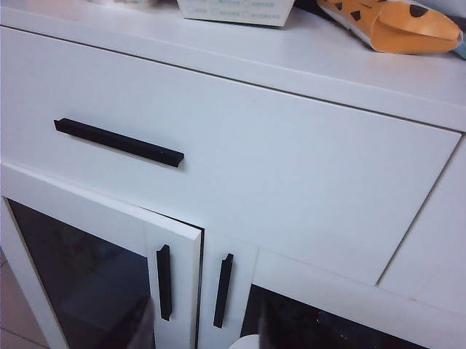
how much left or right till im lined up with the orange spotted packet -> right: 0.144 m
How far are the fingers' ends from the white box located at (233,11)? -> 0.314 m
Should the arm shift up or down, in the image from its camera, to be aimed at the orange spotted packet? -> up
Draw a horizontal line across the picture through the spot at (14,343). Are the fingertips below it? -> no
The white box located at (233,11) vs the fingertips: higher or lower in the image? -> higher
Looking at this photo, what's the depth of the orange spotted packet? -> 0.300 m
